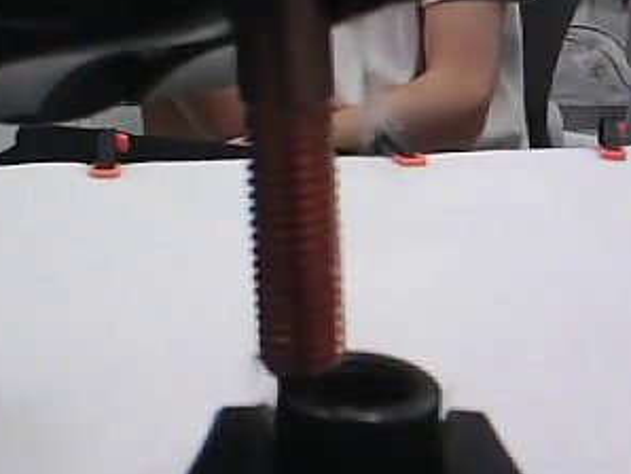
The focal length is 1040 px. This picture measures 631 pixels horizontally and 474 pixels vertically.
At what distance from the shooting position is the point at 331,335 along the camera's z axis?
101 mm

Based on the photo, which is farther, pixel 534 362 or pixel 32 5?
pixel 534 362

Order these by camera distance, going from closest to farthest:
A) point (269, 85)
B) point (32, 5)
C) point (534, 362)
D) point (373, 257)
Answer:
point (269, 85) → point (32, 5) → point (534, 362) → point (373, 257)

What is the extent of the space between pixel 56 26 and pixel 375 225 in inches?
18.07

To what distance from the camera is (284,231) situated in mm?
97

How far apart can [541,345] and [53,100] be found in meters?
0.36

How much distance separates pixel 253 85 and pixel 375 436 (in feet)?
0.12

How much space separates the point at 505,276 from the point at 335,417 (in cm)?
42.4

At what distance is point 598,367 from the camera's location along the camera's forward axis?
0.45 metres

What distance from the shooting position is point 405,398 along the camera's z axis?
0.356 feet

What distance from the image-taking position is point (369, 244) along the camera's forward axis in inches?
21.53

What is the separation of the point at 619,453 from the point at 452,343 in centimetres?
9.3

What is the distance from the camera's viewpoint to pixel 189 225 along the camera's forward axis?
55.9cm

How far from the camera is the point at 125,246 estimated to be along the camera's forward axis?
533mm

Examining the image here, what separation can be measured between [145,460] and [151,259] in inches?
6.26

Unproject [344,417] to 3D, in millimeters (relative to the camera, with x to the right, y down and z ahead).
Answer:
(3, 18, 105)

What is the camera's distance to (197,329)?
463 mm

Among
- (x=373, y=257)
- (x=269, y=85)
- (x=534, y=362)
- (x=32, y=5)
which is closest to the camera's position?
(x=269, y=85)

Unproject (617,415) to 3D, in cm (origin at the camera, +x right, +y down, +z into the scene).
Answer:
(12.3, 7.3, 41.6)

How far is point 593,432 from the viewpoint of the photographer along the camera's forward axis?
40.5 centimetres

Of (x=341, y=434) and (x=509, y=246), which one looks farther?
(x=509, y=246)

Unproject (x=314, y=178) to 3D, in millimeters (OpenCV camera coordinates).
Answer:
(0, -5, 96)
